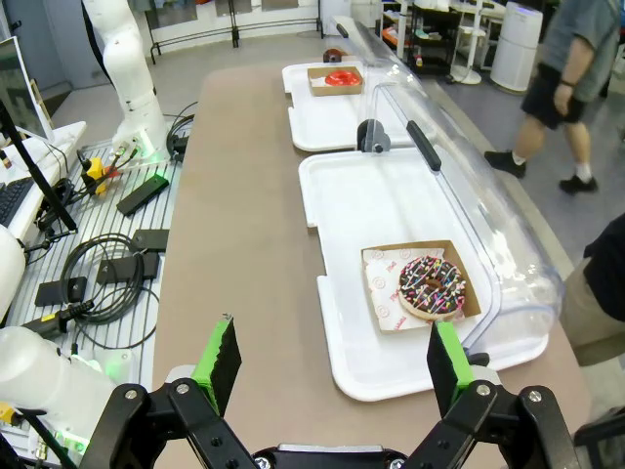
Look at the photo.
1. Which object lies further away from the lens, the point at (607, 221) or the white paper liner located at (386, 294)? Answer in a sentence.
Between the point at (607, 221) and the white paper liner located at (386, 294), the more distant from the lens is the point at (607, 221).
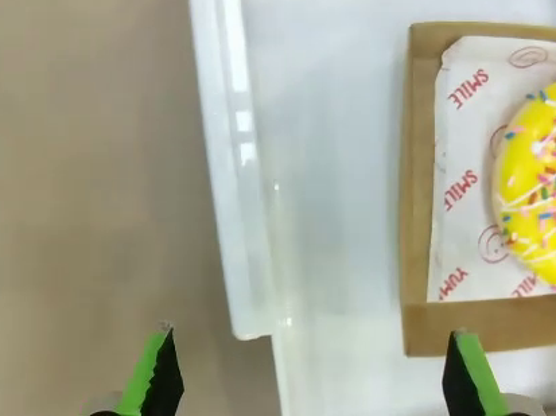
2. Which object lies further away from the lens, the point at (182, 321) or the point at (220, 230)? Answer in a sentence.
Between the point at (182, 321) and the point at (220, 230), the more distant from the lens is the point at (182, 321).
